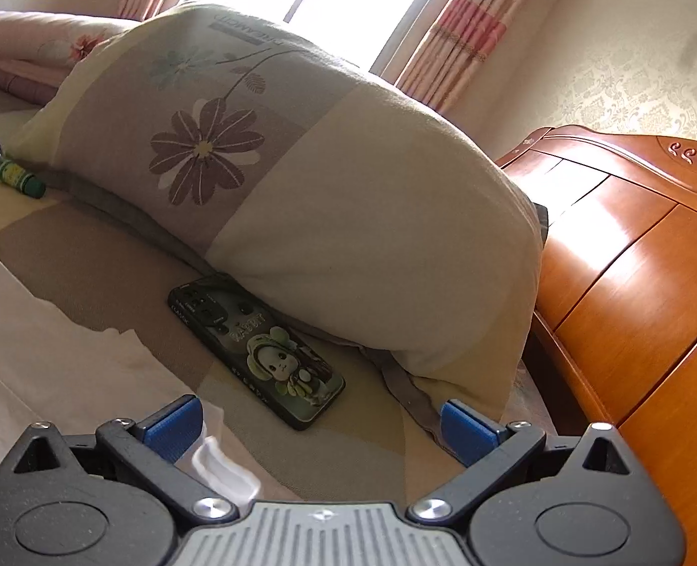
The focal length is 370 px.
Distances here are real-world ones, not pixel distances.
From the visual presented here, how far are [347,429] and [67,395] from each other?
0.689 feet

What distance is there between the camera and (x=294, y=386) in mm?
284

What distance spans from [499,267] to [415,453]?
192 millimetres

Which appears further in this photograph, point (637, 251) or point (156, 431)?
point (637, 251)

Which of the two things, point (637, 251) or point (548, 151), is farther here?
point (548, 151)

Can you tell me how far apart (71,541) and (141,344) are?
223mm

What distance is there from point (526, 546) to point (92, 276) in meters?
0.33

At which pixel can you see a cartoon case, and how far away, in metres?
(260,352), 0.294 metres

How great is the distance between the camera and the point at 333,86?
0.35 m

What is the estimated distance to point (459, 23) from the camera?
68.89 inches

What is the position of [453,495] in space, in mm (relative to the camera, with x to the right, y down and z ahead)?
(20, 39, 59)

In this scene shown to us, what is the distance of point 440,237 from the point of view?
332 mm

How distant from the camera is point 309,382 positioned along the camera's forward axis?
0.30m

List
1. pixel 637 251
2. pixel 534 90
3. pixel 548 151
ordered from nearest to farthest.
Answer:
1. pixel 637 251
2. pixel 548 151
3. pixel 534 90

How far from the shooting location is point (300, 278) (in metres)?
0.32

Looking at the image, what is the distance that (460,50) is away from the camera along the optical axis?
1.83 m

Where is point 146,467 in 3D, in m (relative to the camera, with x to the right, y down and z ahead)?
(-0.041, 0.037, 0.061)

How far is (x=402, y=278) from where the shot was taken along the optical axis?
1.055 feet

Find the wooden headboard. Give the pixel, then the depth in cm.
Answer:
[636, 270], 52.8 cm
